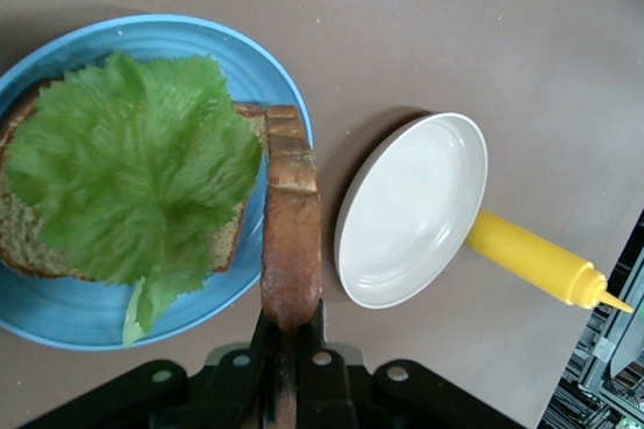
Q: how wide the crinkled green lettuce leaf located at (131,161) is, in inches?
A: 4.6 in
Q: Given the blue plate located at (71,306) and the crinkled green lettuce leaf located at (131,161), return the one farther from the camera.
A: the blue plate
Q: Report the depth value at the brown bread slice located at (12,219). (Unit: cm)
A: 21.7 cm
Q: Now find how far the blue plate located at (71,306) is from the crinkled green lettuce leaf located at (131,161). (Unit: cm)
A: 10.5 cm
